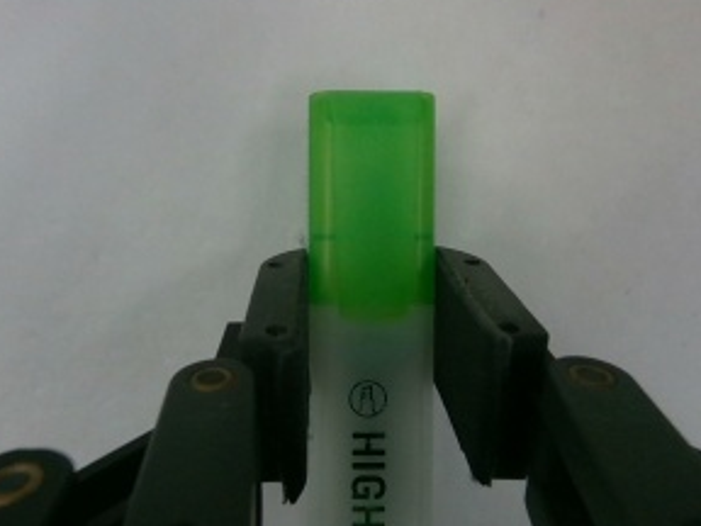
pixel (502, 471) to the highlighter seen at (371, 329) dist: 1.1 inches.
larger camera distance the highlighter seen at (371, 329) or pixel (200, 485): The highlighter seen at (371, 329).
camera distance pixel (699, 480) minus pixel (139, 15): -2.8 inches.
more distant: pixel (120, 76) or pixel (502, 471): Pixel (120, 76).
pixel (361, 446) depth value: 3.5 inches.
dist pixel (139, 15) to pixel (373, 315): 3.7 inches.
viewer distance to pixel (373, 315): 3.4 inches.
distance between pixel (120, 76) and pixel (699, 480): 5.1 inches.
